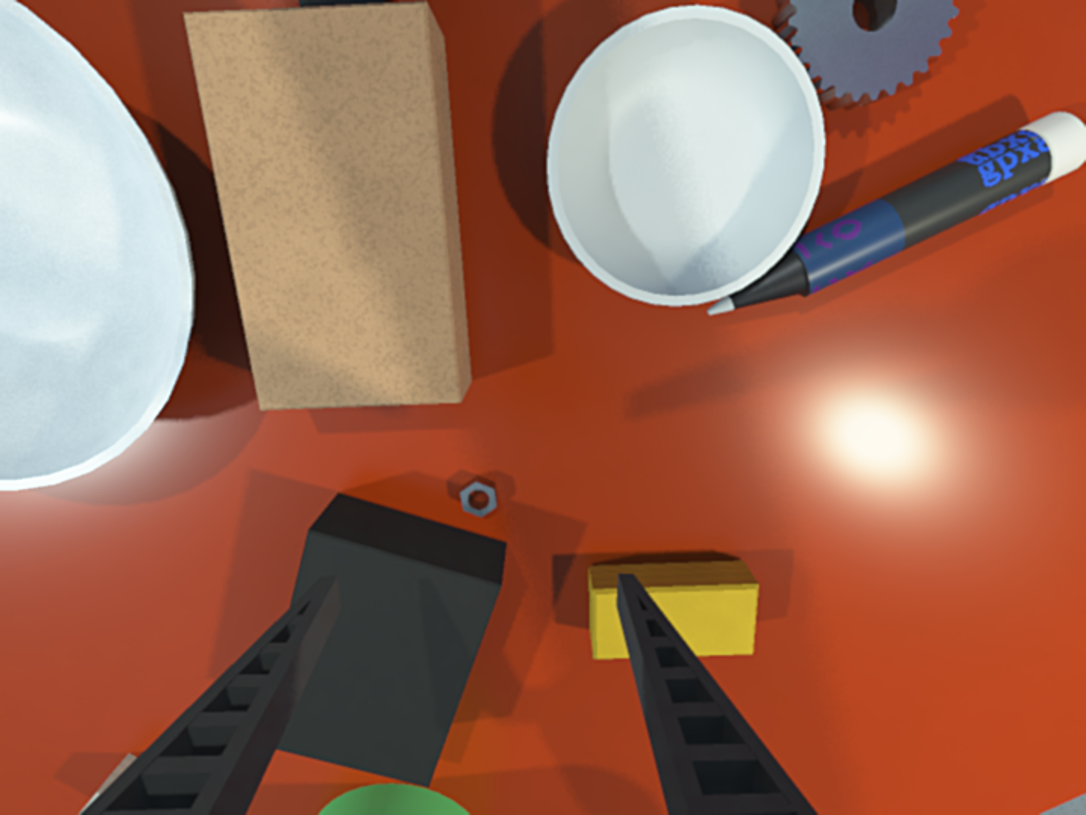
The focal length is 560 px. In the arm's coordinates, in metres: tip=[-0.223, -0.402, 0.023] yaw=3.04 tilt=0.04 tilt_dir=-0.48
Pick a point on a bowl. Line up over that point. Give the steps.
Bowl: at (685, 156)
Going straight down, the gripper lands at: (501, 470)
Gap right in the image ≈ 0.060 m
Gap up in the image ≈ 0.112 m
Image right, in the arm's axes = (cos(yaw), sin(yaw)) = (cos(3.04), sin(3.04)) = (-0.995, 0.101)
Image up, in the arm's axes = (-sin(yaw), cos(yaw)) = (-0.101, -0.995)
Move = gap right × image right + gap up × image up = 0.060 × (-0.995, 0.101) + 0.112 × (-0.101, -0.995) = (-0.071, -0.105) m
Goal = tip + move = (-0.223, -0.402) + (-0.071, -0.105) = (-0.294, -0.507) m
Distance to move = √((-0.071)² + (-0.105)²) = 0.127 m
Lined up already (within 0.02 m)? 0.127 ≥ 0.02, so no
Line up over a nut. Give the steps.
Nut: at (474, 504)
Going straight down, the gripper lands at: (501, 470)
Gap right in the image ≈ -0.011 m
Gap up in the image ≈ -0.013 m
Image right, in the arm's axes = (cos(yaw), sin(yaw)) = (cos(3.04), sin(3.04)) = (-0.995, 0.101)
Image up, in the arm's axes = (-sin(yaw), cos(yaw)) = (-0.101, -0.995)
Move = gap right × image right + gap up × image up = -0.011 × (-0.995, 0.101) + (-0.013) × (-0.101, -0.995) = (0.012, 0.012) m
Goal = tip + move = (-0.223, -0.402) + (0.012, 0.012) = (-0.211, -0.390) m
Distance to move = √(0.012² + 0.012²) = 0.017 m
Lined up already (within 0.02 m)? 0.017 < 0.02, so yes
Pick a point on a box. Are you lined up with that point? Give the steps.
Box: at (391, 637)
Going straight down, the gripper lands at: (501, 470)
Gap right in the image ≈ -0.038 m
Gap up in the image ≈ -0.052 m
Image right, in the arm's axes = (cos(yaw), sin(yaw)) = (cos(3.04), sin(3.04)) = (-0.995, 0.101)
Image up, in the arm's axes = (-sin(yaw), cos(yaw)) = (-0.101, -0.995)
Move = gap right × image right + gap up × image up = -0.038 × (-0.995, 0.101) + (-0.052) × (-0.101, -0.995) = (0.043, 0.048) m
Goal = tip + move = (-0.223, -0.402) + (0.043, 0.048) = (-0.180, -0.354) m
Distance to move = √(0.043² + 0.048²) = 0.064 m
Lined up (within 0.02 m)? 0.064 ≥ 0.02, so no
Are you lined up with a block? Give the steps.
Block: at (688, 599)
Going straight down, the gripper lands at: (501, 470)
Gap right in the image ≈ 0.071 m
Gap up in the image ≈ -0.044 m
Image right, in the arm's axes = (cos(yaw), sin(yaw)) = (cos(3.04), sin(3.04)) = (-0.995, 0.101)
Image up, in the arm's axes = (-sin(yaw), cos(yaw)) = (-0.101, -0.995)
Move = gap right × image right + gap up × image up = 0.071 × (-0.995, 0.101) + (-0.044) × (-0.101, -0.995) = (-0.066, 0.051) m
Goal = tip + move = (-0.223, -0.402) + (-0.066, 0.051) = (-0.289, -0.351) m
Distance to move = √((-0.066)² + 0.051²) = 0.083 m
Lined up (within 0.02 m)? 0.083 ≥ 0.02, so no
